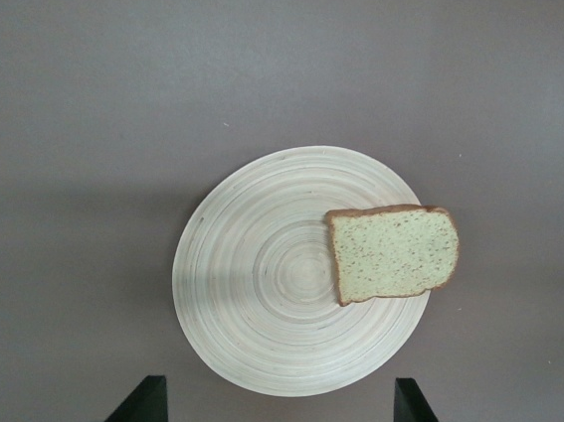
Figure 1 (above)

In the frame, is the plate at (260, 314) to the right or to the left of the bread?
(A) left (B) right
A
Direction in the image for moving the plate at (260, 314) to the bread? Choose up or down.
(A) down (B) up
B
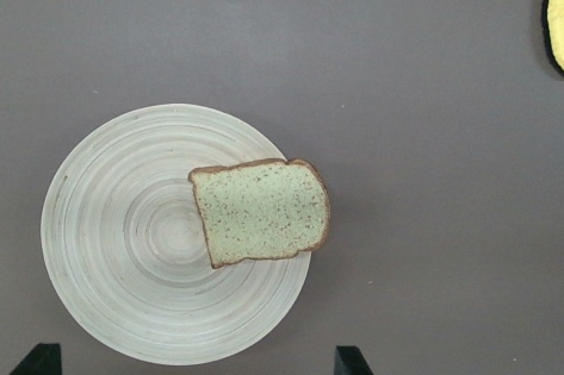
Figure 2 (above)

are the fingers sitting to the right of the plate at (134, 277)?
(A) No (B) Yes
B
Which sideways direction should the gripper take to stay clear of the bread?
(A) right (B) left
B
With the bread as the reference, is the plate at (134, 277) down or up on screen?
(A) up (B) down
B
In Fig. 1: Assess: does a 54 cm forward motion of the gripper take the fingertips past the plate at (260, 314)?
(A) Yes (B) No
A
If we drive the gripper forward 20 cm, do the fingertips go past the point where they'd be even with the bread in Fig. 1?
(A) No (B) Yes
A
